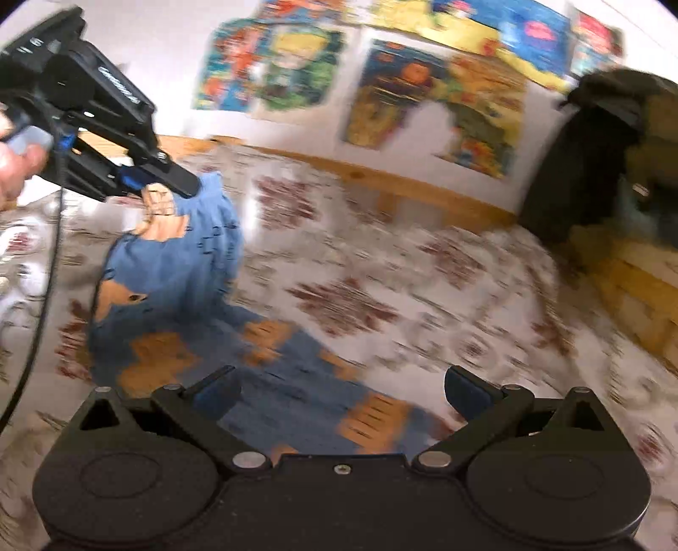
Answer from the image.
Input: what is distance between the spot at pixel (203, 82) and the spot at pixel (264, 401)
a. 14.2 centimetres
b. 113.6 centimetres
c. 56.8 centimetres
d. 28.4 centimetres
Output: b. 113.6 centimetres
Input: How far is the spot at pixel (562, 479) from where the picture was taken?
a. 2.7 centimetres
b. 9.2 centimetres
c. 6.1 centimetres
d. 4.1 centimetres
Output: d. 4.1 centimetres
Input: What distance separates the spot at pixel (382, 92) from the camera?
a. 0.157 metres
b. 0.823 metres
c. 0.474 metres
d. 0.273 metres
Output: b. 0.823 metres
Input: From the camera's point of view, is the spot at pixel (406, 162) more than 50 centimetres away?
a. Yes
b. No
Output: a. Yes
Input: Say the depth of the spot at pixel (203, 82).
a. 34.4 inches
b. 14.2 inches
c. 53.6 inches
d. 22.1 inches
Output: a. 34.4 inches
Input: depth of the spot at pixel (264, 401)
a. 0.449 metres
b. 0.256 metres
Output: b. 0.256 metres
